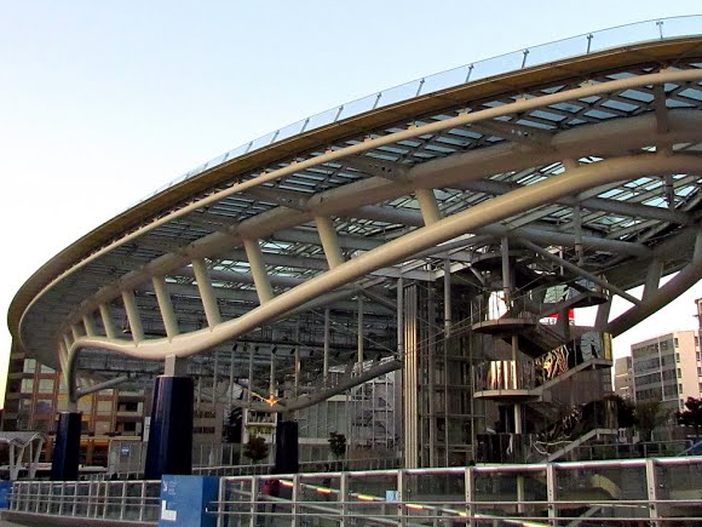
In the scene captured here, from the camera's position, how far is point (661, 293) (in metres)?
37.0

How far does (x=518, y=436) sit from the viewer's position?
38.5 metres

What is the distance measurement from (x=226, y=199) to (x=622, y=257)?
18667mm

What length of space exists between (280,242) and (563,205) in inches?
484

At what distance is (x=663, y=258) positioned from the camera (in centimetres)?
3809

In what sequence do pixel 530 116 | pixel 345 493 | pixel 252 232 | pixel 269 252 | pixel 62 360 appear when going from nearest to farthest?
1. pixel 345 493
2. pixel 530 116
3. pixel 252 232
4. pixel 269 252
5. pixel 62 360

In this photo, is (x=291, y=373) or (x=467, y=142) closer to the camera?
(x=467, y=142)

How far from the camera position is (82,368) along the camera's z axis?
6998 centimetres

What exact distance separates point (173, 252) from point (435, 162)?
13.9 m

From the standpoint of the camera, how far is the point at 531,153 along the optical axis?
25204 millimetres

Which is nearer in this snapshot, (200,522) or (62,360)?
(200,522)

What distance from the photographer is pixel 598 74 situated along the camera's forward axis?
70.4 feet

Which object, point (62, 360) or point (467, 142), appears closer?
point (467, 142)

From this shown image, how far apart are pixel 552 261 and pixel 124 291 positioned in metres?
19.1

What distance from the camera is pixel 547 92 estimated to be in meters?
22.3

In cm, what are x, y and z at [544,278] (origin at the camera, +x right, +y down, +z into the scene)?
(849, 61, 4013)

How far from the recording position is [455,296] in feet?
149

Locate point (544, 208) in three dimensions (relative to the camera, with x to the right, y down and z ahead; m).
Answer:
(7.55, -2.14, 35.46)

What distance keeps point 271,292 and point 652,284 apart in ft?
52.0

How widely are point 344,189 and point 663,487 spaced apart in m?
19.4

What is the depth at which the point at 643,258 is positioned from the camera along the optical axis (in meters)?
38.3

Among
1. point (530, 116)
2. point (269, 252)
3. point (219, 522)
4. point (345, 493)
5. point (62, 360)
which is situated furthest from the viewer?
point (62, 360)

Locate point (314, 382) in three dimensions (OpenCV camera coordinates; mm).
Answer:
(-2464, 7887, 61892)
